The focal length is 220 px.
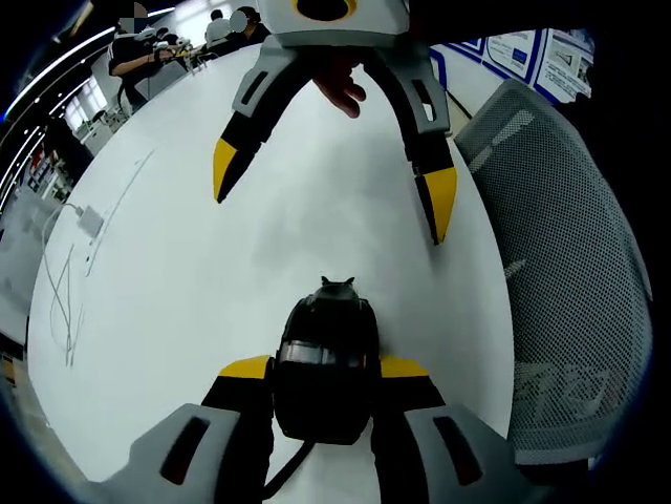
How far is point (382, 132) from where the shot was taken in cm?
27.4

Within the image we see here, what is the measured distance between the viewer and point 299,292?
0.601 ft

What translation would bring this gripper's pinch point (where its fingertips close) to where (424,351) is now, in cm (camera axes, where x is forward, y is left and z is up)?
(4.0, -7.2, -1.8)

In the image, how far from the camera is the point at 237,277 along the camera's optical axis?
0.619 ft

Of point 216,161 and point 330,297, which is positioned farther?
point 216,161

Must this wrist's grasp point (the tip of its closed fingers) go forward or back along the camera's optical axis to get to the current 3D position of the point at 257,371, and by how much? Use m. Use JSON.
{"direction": "back", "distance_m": 0.029}

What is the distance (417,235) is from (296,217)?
0.120 m

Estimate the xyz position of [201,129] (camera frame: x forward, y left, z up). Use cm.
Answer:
(32.8, 25.0, 24.5)

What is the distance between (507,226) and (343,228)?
197mm

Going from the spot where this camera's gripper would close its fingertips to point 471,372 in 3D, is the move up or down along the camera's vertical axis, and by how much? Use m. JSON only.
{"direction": "down", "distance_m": 0.041}

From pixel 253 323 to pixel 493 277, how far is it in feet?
0.742

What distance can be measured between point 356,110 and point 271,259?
0.503 ft

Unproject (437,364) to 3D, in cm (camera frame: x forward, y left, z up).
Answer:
(14.9, -8.7, -8.9)

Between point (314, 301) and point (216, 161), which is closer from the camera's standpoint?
point (314, 301)

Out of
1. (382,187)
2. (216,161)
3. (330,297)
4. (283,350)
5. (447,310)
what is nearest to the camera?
(283,350)

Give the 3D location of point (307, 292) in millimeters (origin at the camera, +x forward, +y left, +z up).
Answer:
(183, 19, -31)

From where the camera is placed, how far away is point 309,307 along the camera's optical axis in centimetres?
10.0

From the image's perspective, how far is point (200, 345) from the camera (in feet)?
0.519

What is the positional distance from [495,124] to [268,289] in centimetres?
34.0

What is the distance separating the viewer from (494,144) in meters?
0.205

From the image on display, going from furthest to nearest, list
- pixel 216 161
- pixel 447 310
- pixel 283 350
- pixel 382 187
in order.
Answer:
1. pixel 382 187
2. pixel 447 310
3. pixel 216 161
4. pixel 283 350

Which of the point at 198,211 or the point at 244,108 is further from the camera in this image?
the point at 198,211

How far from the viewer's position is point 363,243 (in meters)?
0.199

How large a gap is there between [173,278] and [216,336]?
0.084 m

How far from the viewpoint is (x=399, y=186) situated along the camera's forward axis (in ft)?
0.747

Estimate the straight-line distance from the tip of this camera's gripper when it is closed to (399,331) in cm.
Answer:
7.2

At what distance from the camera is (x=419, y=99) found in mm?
97
